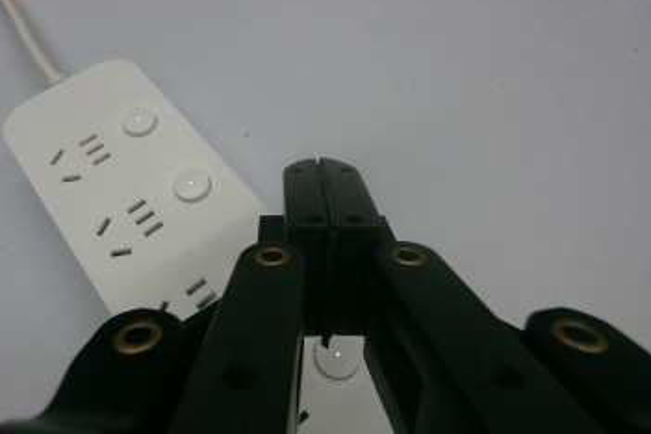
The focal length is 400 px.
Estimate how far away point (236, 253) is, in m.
0.147
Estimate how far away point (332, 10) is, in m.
0.259
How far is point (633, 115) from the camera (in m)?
0.214
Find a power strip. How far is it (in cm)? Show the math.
Pixel: (114, 178)
Edges: (64, 235), (208, 147)
Apparent span = √((208 − 64)² + (235 − 147)²) = 169 px
Physical span ≈ 6.5 cm
Depth = focal length × physical span / apparent span = 400 × 6.5 / 169 = 15.4 cm
